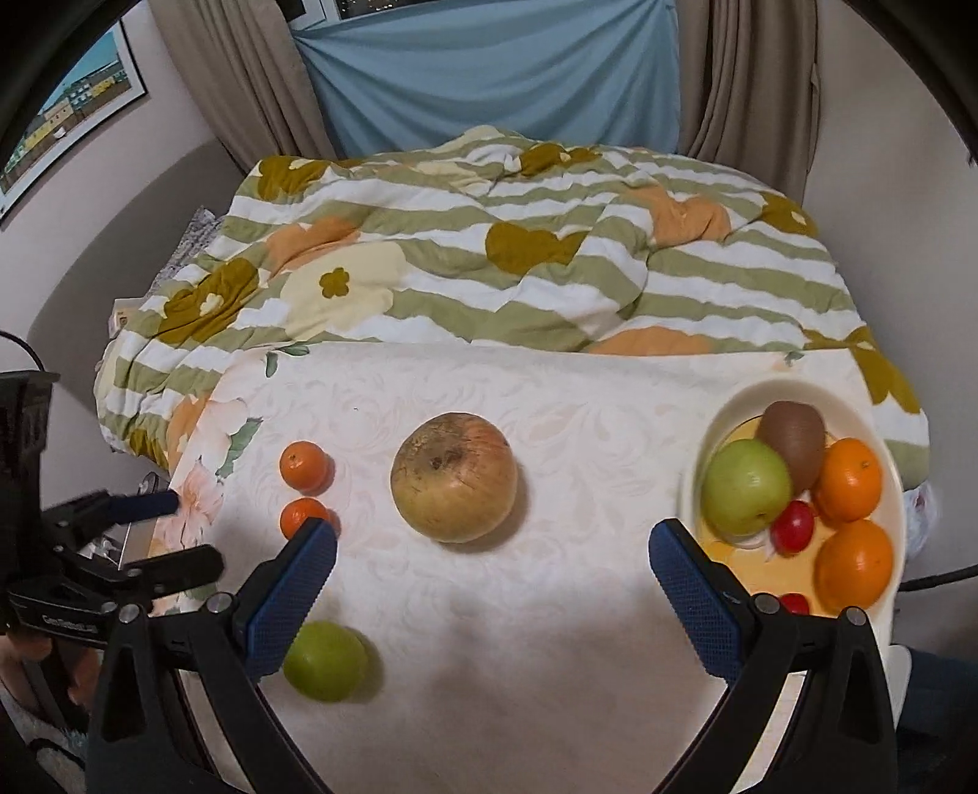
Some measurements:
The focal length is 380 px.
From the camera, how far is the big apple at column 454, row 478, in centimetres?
Approximately 18.3 centimetres.
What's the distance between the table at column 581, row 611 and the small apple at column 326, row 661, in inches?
They're about 5.8 inches apart.
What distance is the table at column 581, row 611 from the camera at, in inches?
That's 7.6 inches.
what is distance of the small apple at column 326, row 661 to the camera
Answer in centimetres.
Maybe 15.6 centimetres.
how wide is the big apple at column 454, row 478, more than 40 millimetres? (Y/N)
Y.
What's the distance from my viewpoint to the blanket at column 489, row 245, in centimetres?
The camera is 60.7 centimetres from the blanket at column 489, row 245.
